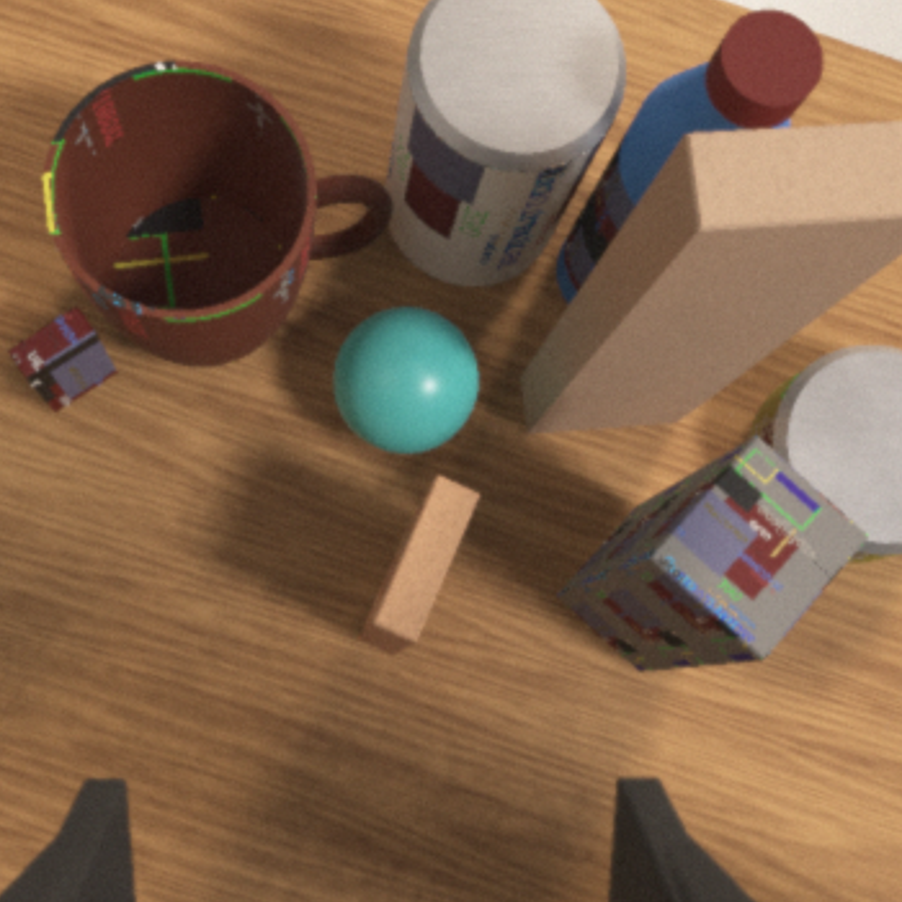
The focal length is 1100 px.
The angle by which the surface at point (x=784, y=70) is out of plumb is 90°.
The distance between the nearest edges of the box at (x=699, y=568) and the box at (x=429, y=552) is 2.0 in.
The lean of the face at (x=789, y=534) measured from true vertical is 90°.
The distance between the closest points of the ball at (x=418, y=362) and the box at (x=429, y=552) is 0.9 in.
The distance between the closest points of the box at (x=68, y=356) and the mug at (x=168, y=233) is 0.2 in.
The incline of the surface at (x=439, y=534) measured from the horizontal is 0°.
